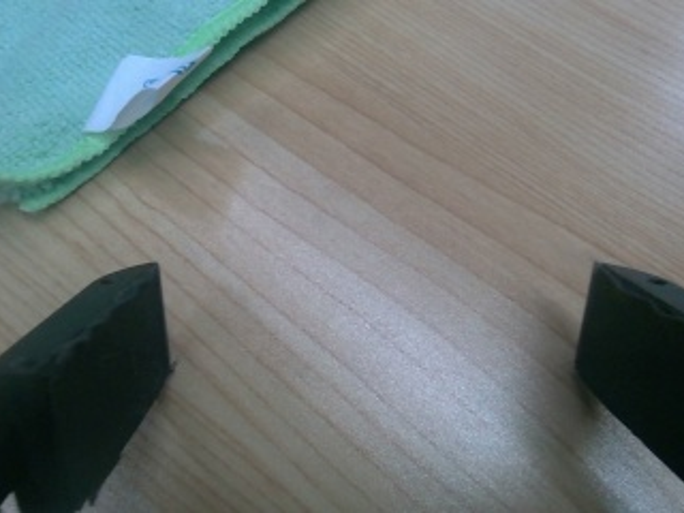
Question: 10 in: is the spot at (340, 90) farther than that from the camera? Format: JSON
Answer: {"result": false}

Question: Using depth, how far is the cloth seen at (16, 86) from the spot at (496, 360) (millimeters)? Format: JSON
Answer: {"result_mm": 137}

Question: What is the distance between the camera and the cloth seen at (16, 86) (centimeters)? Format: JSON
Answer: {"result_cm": 11.8}

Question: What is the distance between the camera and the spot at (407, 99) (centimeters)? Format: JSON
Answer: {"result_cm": 13.1}

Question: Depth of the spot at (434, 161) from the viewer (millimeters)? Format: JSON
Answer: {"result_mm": 122}

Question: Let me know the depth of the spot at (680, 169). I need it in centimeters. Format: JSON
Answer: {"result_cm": 12.2}

